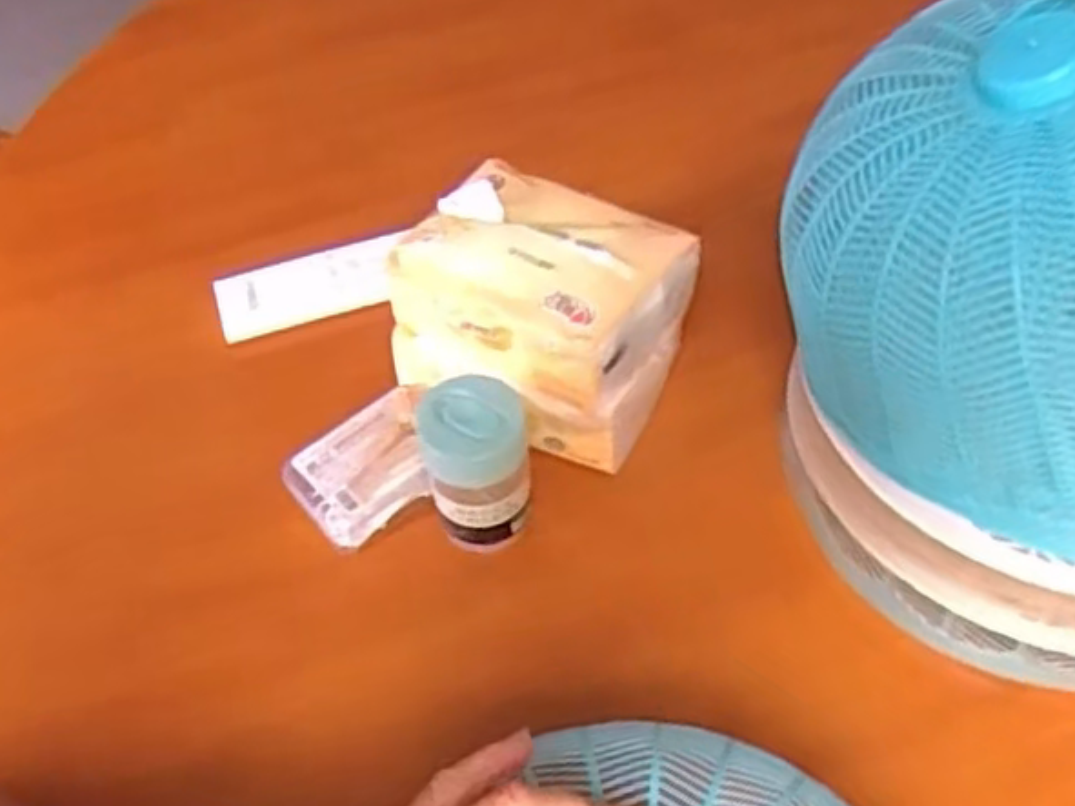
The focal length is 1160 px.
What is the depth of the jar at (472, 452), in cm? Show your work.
Endpoints: (461, 376), (495, 546)
Real size ≈ 8.1 cm
Size in the image = √((495 − 461)² + (546 − 376)²) = 173 px
Depth = focal length × real size ÷ size in the image = 1160 × 8.1 ÷ 173 = 54.3 cm
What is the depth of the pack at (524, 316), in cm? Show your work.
Endpoints: (391, 255), (672, 361)
Real size ≈ 15.2 cm
Size in the image = √((672 − 391)² + (361 − 255)²) = 300 px
Depth = focal length × real size ÷ size in the image = 1160 × 15.2 ÷ 300 = 58.8 cm
